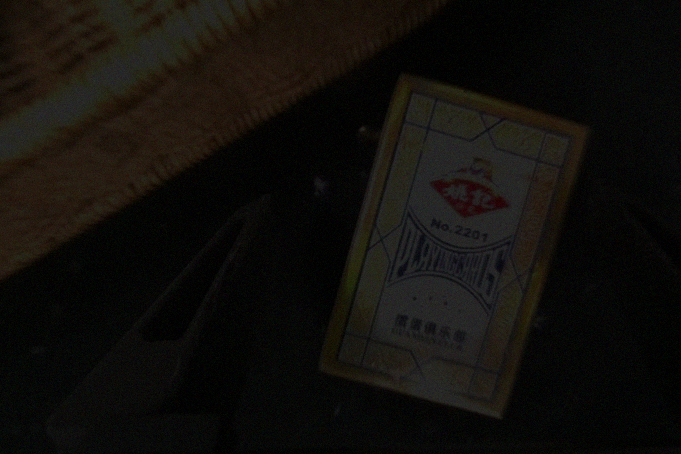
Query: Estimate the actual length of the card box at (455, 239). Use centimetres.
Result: 9.2
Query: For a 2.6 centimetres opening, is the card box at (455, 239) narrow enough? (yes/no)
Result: No.
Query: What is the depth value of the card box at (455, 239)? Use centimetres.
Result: 12.5
